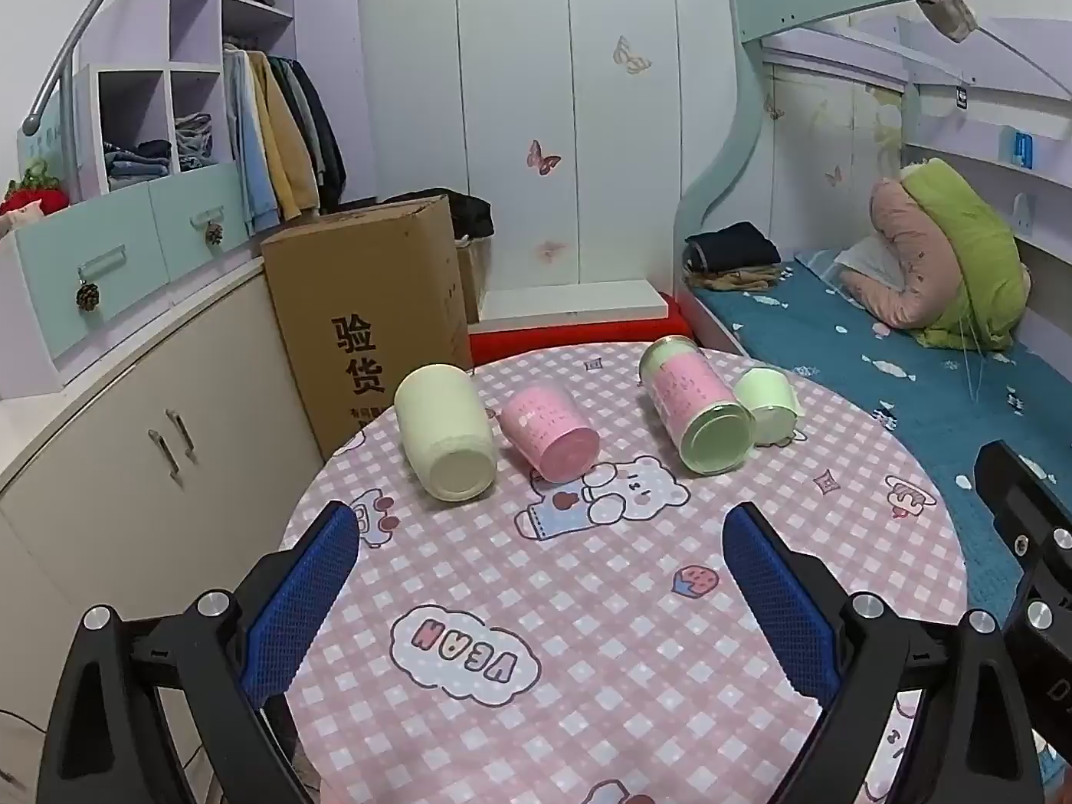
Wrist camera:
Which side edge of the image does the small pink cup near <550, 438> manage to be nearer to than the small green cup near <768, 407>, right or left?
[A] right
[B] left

B

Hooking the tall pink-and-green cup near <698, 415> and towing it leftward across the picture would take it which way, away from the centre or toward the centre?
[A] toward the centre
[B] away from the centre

A

